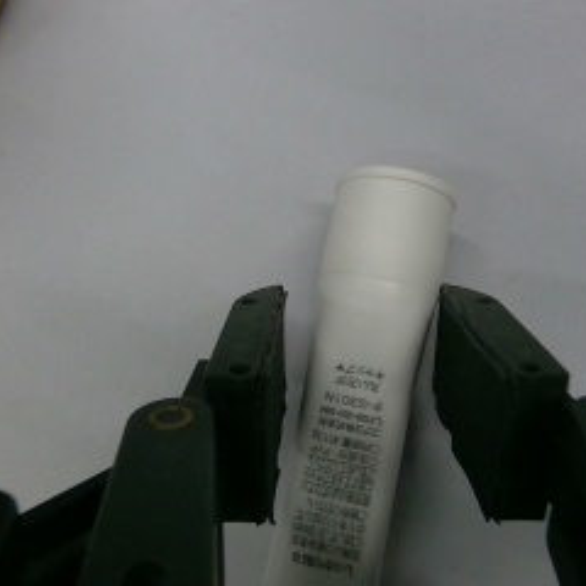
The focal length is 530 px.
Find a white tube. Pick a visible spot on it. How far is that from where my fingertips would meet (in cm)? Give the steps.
Where the fingertips would meet: pixel (358, 323), depth: about 11.2 cm
White tube: pixel (387, 240), depth: about 9.8 cm
Forward = object depth - fingertip depth = 9.8 - 11.2 = -1.4 cm
Right of the fingertips: about 0.4 cm
Down from the fingertips: about -1.6 cm
Straight-line distance = sqrt(forward^2 + right^2 + down^2) = sqrt((-1.4)^2 + 0.4^2 + (-1.6)^2) = 2.2 cm
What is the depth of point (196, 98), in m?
0.13
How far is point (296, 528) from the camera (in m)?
0.09
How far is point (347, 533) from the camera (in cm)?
9.0
